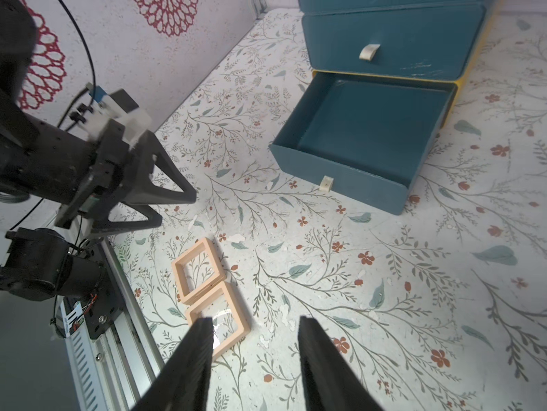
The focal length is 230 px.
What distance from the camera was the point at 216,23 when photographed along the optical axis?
0.664 m

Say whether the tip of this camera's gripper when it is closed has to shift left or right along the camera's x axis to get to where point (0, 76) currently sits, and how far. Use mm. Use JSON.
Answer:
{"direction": "left", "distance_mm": 152}

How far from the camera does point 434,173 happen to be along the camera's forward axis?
314 mm

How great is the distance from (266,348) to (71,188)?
262 millimetres

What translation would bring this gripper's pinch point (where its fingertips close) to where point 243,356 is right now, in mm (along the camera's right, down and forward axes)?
(-31, 127, 193)

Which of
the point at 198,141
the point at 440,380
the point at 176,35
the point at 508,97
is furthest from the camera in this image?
the point at 176,35

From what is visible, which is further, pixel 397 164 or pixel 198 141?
pixel 198 141

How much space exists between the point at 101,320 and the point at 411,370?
1.430ft

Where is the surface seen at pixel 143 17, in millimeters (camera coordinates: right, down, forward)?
(-323, -433, 533)

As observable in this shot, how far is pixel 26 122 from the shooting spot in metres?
0.156

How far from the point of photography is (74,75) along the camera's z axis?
487mm

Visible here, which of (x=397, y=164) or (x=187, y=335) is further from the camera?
(x=397, y=164)

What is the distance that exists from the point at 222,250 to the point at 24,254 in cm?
27.8

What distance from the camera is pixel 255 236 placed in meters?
0.357

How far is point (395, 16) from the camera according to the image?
24.5 centimetres

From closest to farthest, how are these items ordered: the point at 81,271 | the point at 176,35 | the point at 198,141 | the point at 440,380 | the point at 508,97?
1. the point at 440,380
2. the point at 508,97
3. the point at 81,271
4. the point at 198,141
5. the point at 176,35

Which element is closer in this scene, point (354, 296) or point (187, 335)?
point (187, 335)

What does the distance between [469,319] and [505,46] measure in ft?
1.217

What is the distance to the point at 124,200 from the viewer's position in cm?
19.2

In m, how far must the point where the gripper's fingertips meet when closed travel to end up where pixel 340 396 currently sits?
0.043

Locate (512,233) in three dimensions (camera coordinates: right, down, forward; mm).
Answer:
(250, 27, 263)

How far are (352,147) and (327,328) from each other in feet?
0.808

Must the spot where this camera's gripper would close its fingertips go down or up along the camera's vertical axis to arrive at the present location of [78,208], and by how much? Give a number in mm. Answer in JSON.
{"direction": "up", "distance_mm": 46}

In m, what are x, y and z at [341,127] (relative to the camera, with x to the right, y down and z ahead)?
(0.112, -0.122, 0.394)

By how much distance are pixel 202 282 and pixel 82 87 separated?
0.533 meters

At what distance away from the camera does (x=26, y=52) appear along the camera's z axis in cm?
12.3

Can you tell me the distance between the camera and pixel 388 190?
26.8 centimetres
